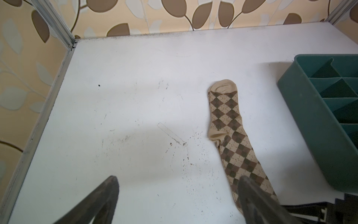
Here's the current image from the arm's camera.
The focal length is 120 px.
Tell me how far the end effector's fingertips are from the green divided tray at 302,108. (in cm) About 38.2cm from the green divided tray at 302,108.
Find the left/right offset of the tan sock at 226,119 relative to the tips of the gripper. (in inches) It comes to 5.1in right.
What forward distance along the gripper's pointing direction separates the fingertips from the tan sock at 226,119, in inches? Close to 8.6in.
